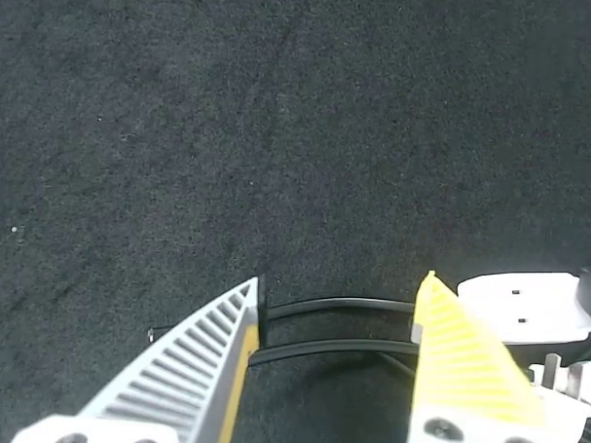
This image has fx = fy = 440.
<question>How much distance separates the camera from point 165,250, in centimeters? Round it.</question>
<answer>19 centimeters, roughly.</answer>
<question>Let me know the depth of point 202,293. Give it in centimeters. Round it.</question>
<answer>That's 19 centimeters.</answer>
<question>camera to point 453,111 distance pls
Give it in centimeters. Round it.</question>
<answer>The depth is 24 centimeters.</answer>
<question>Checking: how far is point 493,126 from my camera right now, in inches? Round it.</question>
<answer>Around 9 inches.</answer>
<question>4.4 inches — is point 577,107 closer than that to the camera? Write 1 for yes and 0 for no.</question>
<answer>0</answer>
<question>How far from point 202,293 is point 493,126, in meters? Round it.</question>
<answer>The distance is about 0.18 meters.</answer>
